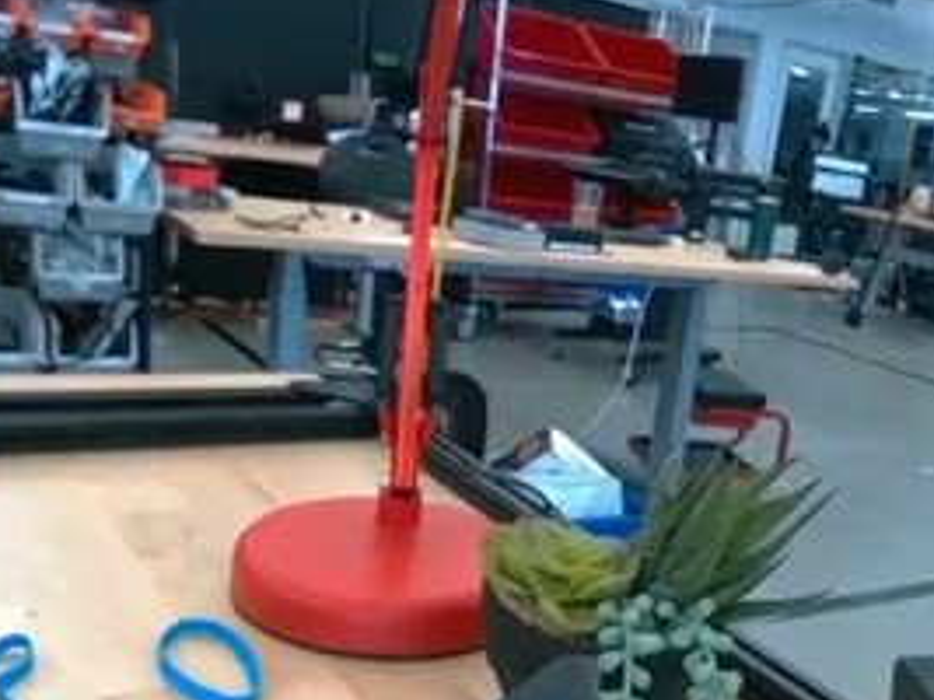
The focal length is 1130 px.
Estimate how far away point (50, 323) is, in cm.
219.4
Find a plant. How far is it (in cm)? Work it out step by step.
Position in the image: (561, 568)
Edge pixels: (485, 552), (613, 598)
Size in pixels = √((613 − 485)² + (598 − 552)²) = 136 px
Real size ≈ 5.7 cm
Distance = focal length × real size / size in pixels = 1130 × 5.7 / 136 = 47.4 cm
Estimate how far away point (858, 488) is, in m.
3.745
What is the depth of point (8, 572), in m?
0.533
